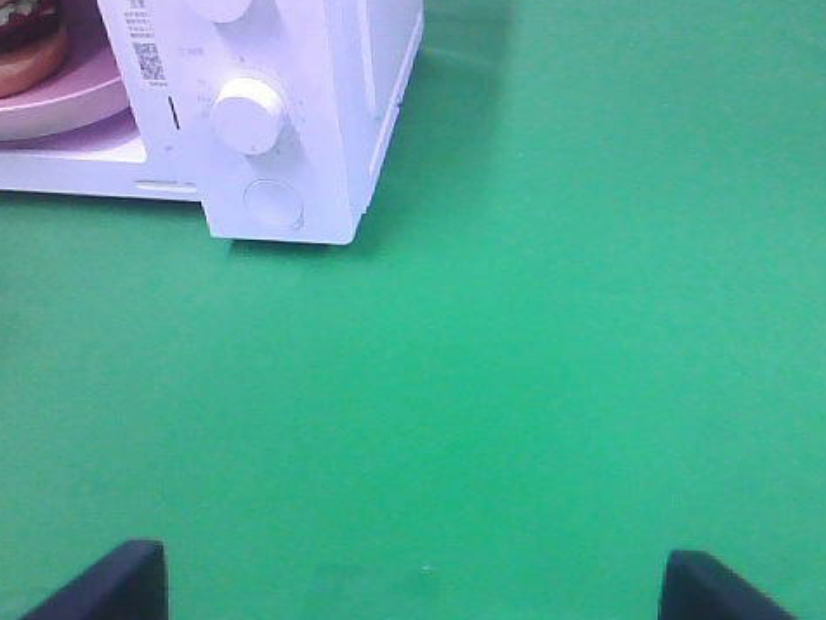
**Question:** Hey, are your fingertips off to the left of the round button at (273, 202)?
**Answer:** nope

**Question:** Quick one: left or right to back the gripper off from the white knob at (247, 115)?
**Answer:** right

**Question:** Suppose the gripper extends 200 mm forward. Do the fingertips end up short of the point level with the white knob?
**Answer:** yep

